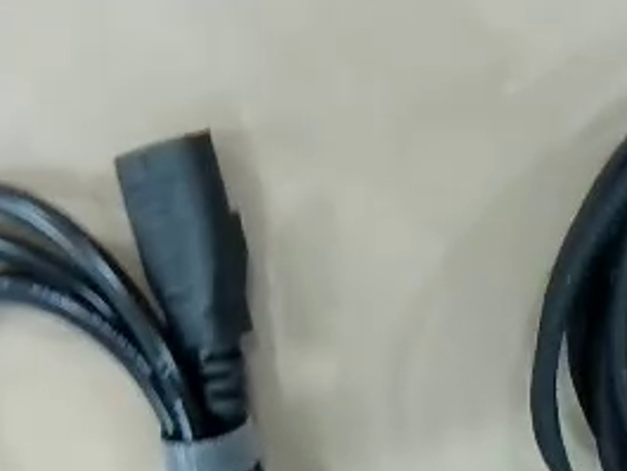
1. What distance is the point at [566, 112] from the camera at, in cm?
approximately 17.5 centimeters
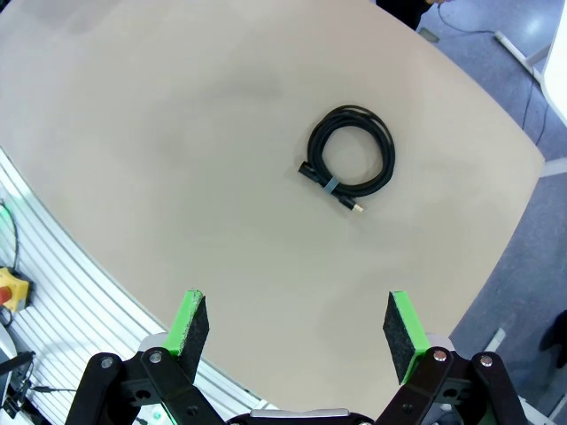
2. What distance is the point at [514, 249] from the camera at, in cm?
approximately 130.0 centimeters
